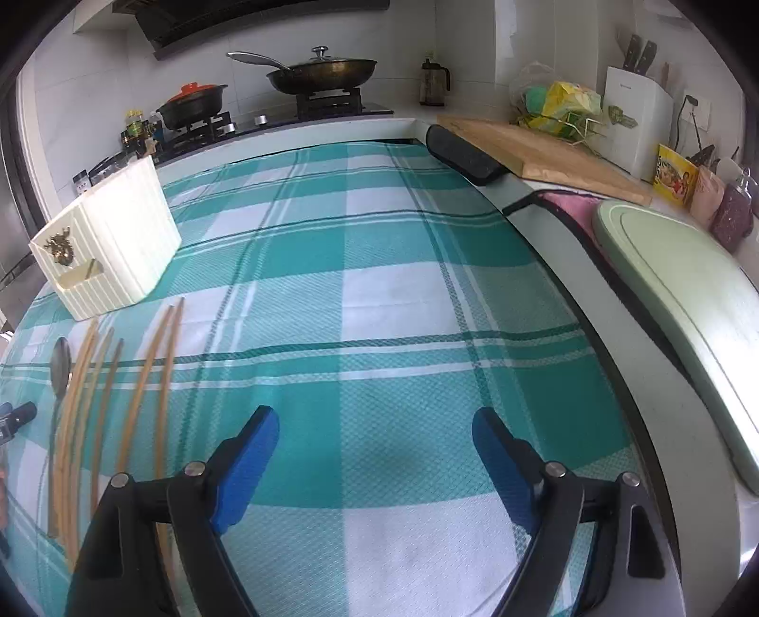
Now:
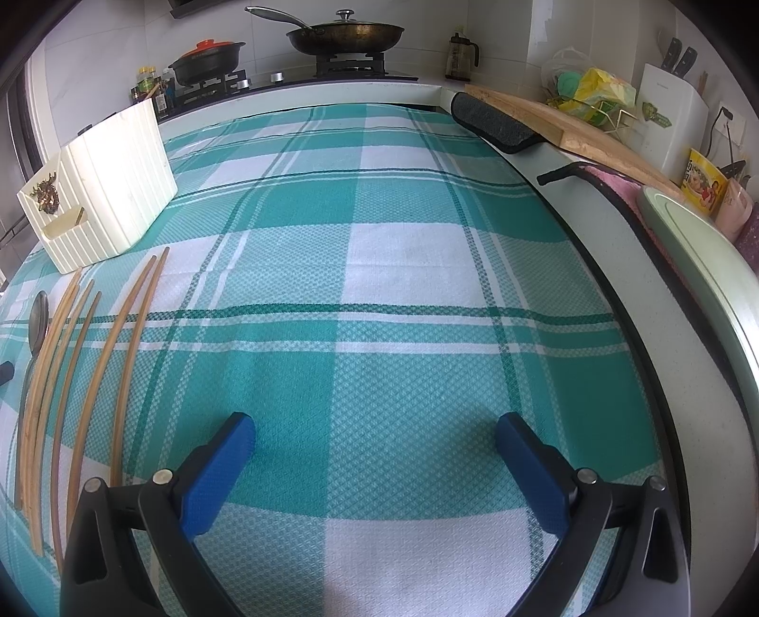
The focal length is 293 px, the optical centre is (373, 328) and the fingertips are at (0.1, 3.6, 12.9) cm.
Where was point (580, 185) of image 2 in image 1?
[540, 212]
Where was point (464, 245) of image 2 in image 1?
[440, 280]
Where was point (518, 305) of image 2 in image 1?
[488, 328]
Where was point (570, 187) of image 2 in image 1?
[532, 214]
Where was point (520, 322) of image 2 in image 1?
[490, 342]
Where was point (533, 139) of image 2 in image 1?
[499, 171]
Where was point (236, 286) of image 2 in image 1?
[252, 332]
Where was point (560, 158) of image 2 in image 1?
[523, 187]
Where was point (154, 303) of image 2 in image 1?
[179, 349]
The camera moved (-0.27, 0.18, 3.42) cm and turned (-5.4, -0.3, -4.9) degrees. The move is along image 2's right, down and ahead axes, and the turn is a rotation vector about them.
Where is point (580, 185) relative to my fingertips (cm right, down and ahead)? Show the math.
Same point in image 1: (540, 212)
Lens distortion: too large to triangulate
Depth by eye ≈ 14.6 cm
Right of the camera ≈ 14.3 cm
Down from the camera ≈ -9.9 cm
From the fingertips = (right, down, depth) − fingertips = (14.3, -9.9, 14.6) − (0.1, 3.6, 12.9) = (14.2, -13.5, 1.7) cm
Between the fingers? no
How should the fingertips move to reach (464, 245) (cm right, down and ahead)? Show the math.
Same point in image 1: (440, 280)
Lens distortion: too large to triangulate
Depth by eye ≈ 17.8 cm
Right of the camera ≈ 5.9 cm
Down from the camera ≈ -5.4 cm
From the fingertips = (right, down, depth) − fingertips = (5.9, -5.4, 17.8) − (0.1, 3.6, 12.9) = (5.8, -9.0, 4.9) cm
Between the fingers? no
